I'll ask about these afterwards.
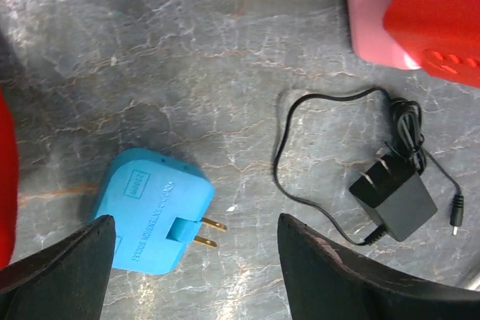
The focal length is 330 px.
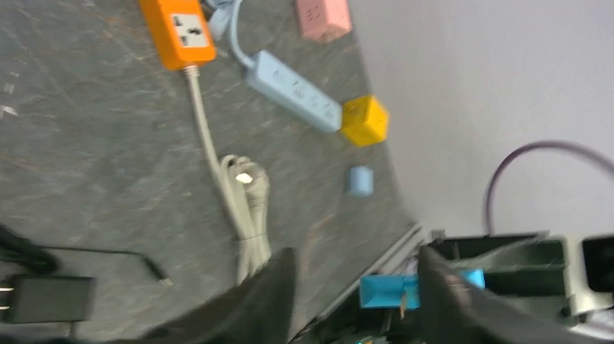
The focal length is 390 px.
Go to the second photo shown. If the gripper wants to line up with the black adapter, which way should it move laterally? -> Left.
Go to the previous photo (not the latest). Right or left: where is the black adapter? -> Right.
